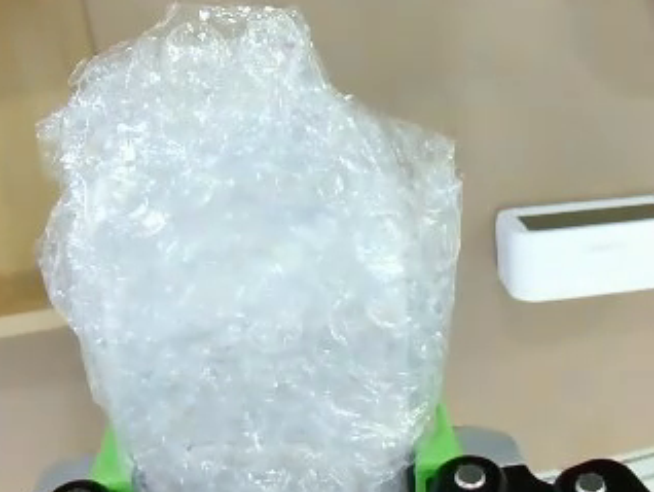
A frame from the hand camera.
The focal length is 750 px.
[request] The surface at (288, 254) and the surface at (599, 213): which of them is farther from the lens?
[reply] surface at (599, 213)
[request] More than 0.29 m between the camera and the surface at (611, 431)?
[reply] yep
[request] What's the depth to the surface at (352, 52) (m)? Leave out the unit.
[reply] 0.508
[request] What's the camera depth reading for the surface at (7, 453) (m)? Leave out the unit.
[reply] 0.607
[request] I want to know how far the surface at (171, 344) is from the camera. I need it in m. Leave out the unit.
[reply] 0.106
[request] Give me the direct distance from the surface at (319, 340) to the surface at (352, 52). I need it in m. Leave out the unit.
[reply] 0.428
